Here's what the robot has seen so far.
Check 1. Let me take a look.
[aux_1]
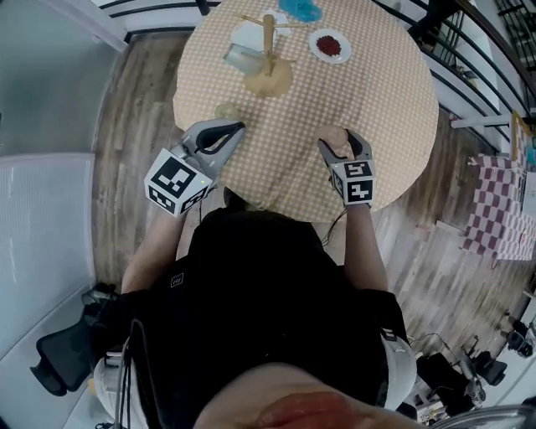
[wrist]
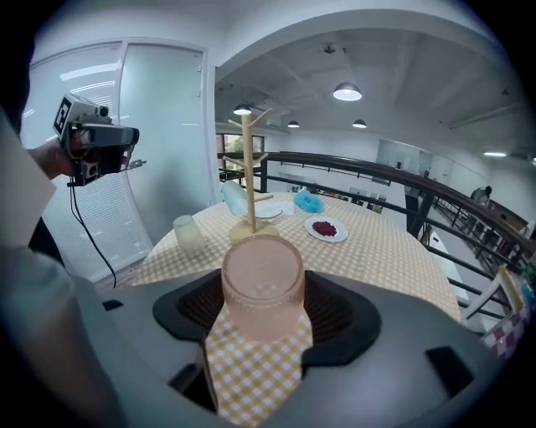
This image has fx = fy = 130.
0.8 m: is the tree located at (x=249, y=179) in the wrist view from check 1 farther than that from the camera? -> No.
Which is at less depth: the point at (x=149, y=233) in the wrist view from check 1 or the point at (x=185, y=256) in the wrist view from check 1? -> The point at (x=185, y=256) in the wrist view from check 1, it seems.
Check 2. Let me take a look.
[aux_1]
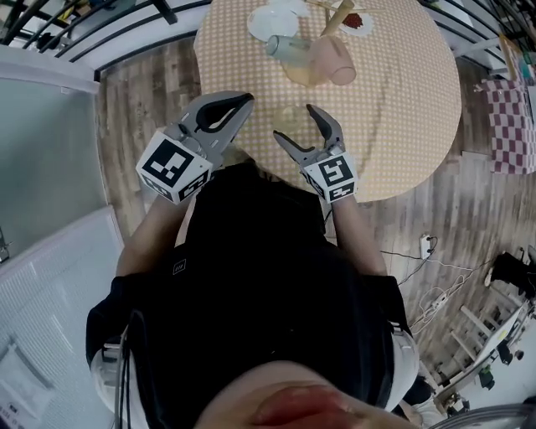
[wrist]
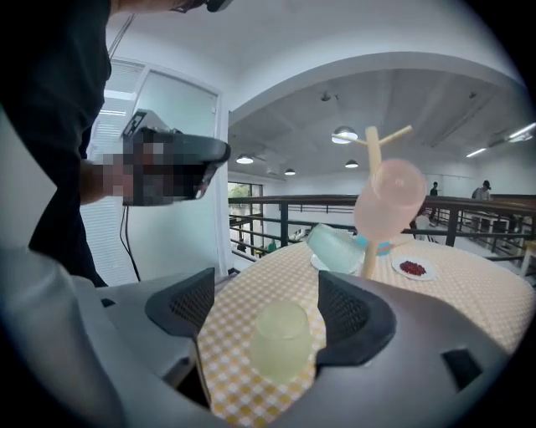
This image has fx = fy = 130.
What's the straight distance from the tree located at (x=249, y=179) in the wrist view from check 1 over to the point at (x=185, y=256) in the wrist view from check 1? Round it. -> Around 0.28 m.
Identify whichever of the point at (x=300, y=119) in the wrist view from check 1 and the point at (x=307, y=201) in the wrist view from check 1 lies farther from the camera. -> The point at (x=300, y=119) in the wrist view from check 1 is more distant.
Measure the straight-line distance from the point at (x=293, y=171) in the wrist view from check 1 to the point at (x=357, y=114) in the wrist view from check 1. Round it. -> About 4.41 m, straight-line.
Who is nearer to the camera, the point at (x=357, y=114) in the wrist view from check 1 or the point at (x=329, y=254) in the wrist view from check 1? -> Going with the point at (x=329, y=254) in the wrist view from check 1.
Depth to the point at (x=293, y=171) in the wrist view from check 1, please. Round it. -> Around 7.28 m.
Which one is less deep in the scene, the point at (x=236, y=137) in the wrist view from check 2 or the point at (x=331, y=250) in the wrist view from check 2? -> The point at (x=331, y=250) in the wrist view from check 2, I think.
